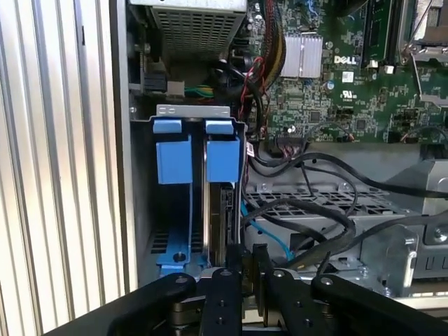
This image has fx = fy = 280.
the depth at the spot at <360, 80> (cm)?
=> 31.3
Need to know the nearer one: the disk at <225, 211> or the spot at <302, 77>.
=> disk at <225, 211>
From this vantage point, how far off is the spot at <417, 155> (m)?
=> 0.353
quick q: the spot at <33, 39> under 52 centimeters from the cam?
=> yes
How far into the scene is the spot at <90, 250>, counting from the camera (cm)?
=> 32.8
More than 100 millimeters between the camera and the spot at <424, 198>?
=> yes
